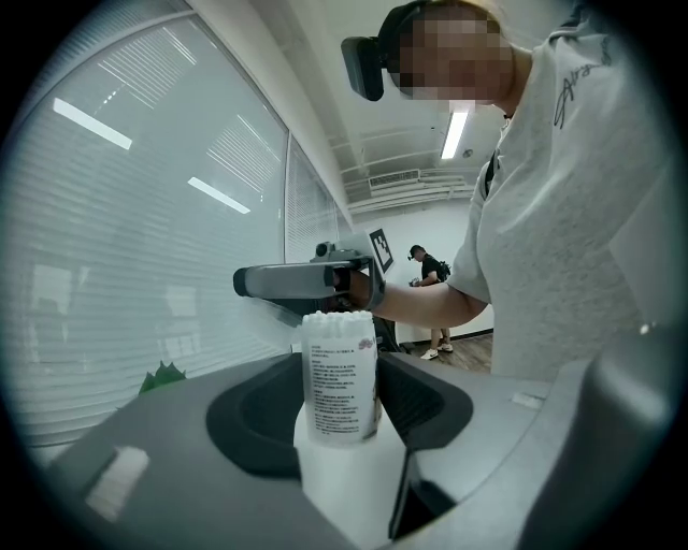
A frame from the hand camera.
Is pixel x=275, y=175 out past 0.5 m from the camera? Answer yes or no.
yes
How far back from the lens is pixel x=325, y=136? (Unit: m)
Somewhere near 1.954 m.
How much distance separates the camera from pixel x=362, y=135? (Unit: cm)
That's 195.8 cm.
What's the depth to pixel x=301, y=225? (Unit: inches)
Somewhere near 41.3 in.
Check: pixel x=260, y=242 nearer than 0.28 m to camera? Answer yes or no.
no
